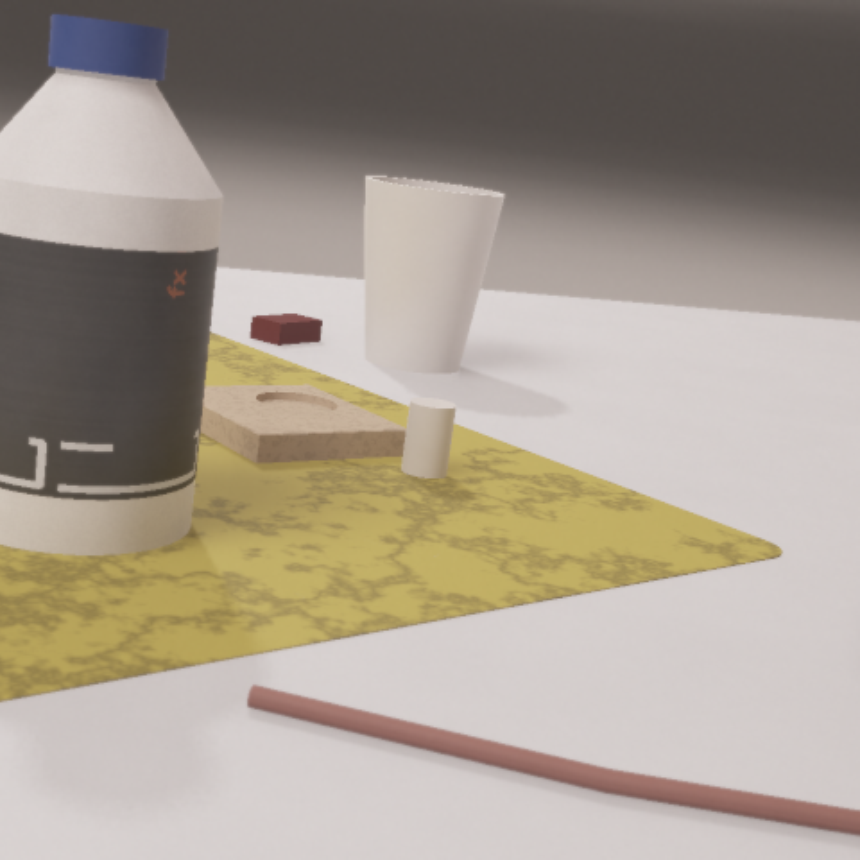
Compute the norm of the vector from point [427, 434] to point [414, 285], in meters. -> 0.194
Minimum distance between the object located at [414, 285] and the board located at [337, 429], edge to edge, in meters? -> 0.117
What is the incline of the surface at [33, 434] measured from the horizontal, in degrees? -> 90
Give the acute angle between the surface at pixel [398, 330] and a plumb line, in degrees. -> 7
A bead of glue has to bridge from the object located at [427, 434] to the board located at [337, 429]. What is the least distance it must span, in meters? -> 0.012
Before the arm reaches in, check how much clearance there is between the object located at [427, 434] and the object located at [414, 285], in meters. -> 0.177
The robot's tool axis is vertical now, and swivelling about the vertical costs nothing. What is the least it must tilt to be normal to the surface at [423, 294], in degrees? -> 83
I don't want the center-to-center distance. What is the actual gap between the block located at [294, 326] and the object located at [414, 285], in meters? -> 0.030
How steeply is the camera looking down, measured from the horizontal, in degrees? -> 13
